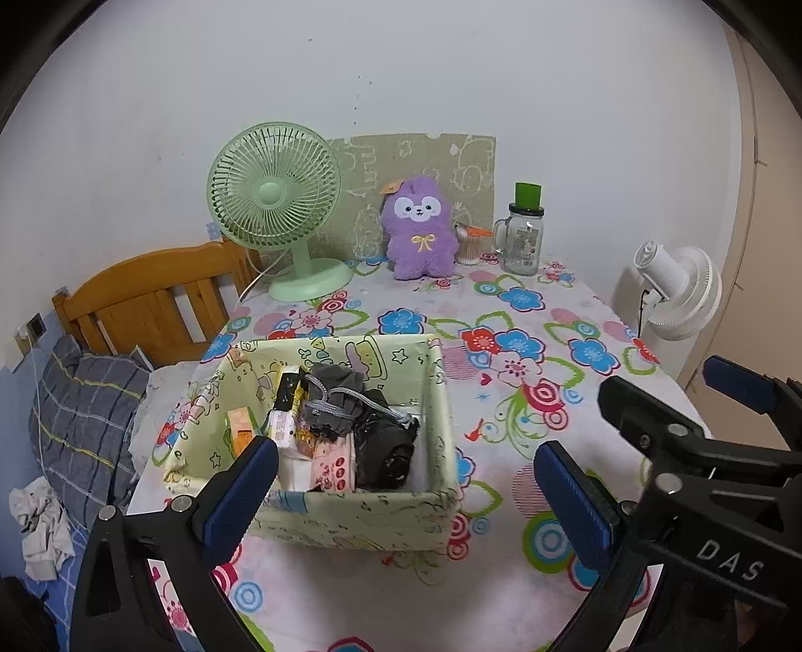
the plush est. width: 5.2 inches.
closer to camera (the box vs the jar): The box.
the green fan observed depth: 15.5 inches.
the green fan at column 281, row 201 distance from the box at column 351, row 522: 16.8 inches.
